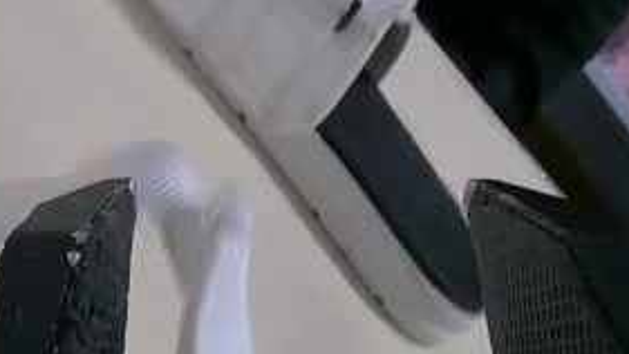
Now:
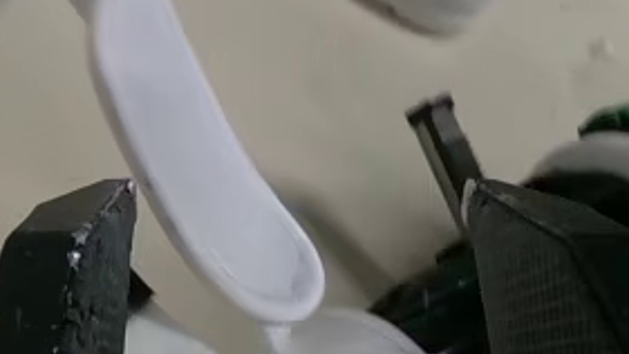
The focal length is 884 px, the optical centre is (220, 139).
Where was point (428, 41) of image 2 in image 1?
[406, 344]
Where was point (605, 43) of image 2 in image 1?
out of view
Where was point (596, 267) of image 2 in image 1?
on the gripper
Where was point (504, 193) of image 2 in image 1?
on the gripper
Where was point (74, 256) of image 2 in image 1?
on the gripper
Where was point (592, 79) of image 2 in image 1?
out of view
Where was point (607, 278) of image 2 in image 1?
on the gripper
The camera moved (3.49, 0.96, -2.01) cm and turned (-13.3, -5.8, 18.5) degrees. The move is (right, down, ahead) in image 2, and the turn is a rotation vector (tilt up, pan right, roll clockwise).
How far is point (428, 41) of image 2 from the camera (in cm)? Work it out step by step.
Match in image 1: (406, 344)
Lens distortion: small
With the camera's turn undone = (406, 344) rotated by (13.3, 5.8, -18.5) degrees = (520, 57)
Shift in x = 520 − 428 = 92 px
Pixels from centre = 520 − 220 = 300 px
Depth = (focal length × move right − pixels from centre × move ahead) ÷ shift = (884 × 3.49 − 300 × (-2.01)) ÷ 92 = (3085.16 − (-603)) ÷ 92 = 3688.16 ÷ 92 = 40.1 cm
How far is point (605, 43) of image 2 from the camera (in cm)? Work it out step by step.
Match in image 1: out of view, so can't triangulate
Depth ≈ 48.3 cm
